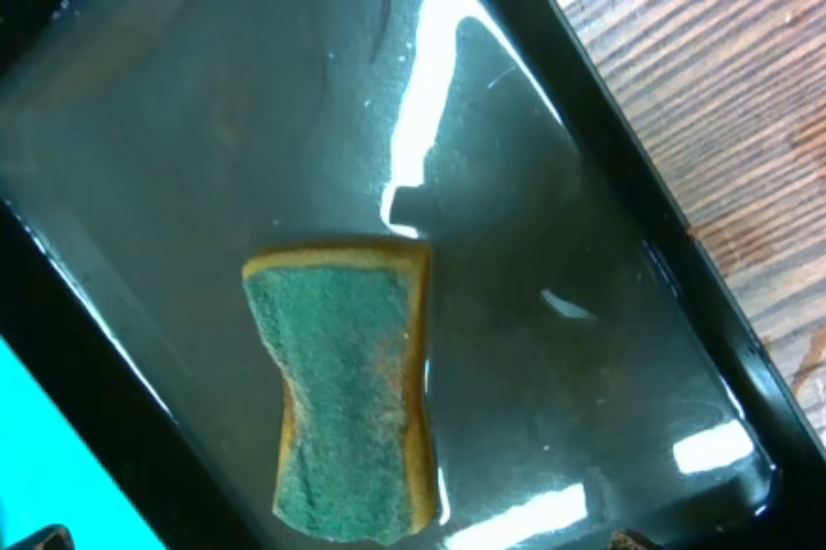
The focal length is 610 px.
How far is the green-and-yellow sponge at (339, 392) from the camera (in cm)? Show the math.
True span ≈ 9.8 cm
Endpoints: (336, 242), (343, 541)
Span in pixels = √((343 - 336)² + (541 - 242)²) = 299 px
Distance from the camera = focal length · true span / span in pixels = 610 · 9.8 / 299 = 20.0 cm
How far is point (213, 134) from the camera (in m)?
0.20
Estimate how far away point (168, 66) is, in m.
0.20
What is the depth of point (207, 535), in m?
0.23
